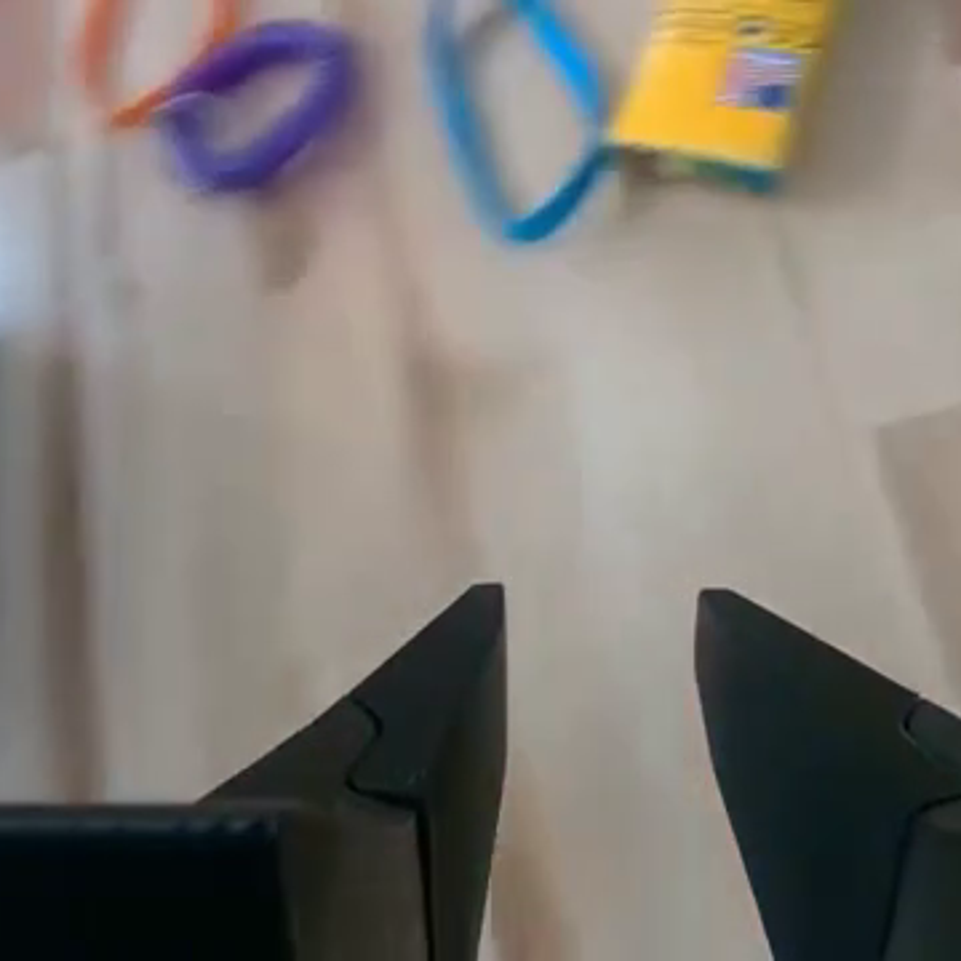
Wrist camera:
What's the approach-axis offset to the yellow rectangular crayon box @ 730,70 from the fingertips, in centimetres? 9.9
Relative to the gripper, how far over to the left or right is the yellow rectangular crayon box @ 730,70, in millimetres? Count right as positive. 33
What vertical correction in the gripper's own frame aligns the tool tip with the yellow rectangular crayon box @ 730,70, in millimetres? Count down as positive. -75
